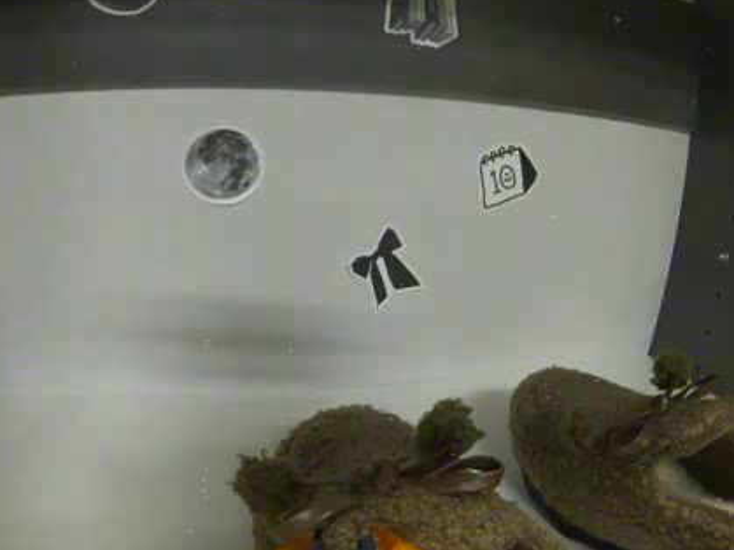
What's the distance from my viewpoint to the point at (x=77, y=35)? Tell me briefly.
=> 22.6 centimeters.
The point at (x=130, y=496) vs the shelf at (x=51, y=529): is the first one farther from the camera? Return a boolean.
=> True
What's the extra depth of the point at (x=486, y=372) beyond the point at (x=155, y=531)? Tell me briefly.
=> Close to 16.6 centimeters.
how far away is the point at (x=333, y=260) from the camera in this shot
Tell me briefly.
=> 30.8 centimeters.
how far apart the point at (x=130, y=496) and the shelf at (x=51, y=529)
Tell me briefly.
=> approx 4.4 centimeters
